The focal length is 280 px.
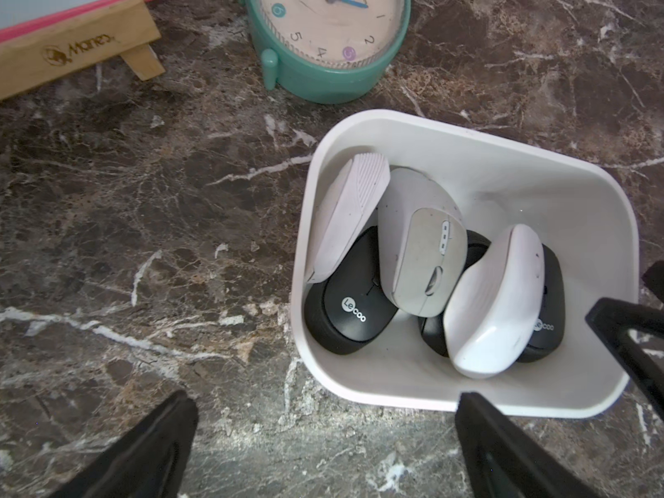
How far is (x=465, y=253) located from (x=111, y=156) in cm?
26.3

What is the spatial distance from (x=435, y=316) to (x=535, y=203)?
0.14 m

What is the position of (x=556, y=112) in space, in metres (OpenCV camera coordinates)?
(0.222, -0.127, 0.281)

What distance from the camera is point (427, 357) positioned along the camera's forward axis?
22.8 centimetres

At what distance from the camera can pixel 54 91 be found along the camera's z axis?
0.633 feet

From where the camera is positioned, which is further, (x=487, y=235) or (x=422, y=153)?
(x=487, y=235)

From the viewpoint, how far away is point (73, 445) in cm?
18.2

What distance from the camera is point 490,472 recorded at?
0.268ft

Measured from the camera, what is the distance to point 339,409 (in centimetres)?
22.0

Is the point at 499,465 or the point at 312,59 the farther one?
the point at 312,59

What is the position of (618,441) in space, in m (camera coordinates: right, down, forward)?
(0.274, 0.172, 0.272)

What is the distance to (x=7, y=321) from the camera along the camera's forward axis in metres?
0.18

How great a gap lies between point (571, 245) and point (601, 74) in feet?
0.64

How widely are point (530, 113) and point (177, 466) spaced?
1.175 feet

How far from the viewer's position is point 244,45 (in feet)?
0.73

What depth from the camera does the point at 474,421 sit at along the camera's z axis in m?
0.09

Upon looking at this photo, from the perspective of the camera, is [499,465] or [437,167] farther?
[437,167]

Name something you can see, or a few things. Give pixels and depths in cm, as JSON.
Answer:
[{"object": "wooden stand", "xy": [45, 57], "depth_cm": 14.7}, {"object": "black mouse", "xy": [350, 301], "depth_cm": 19.3}]
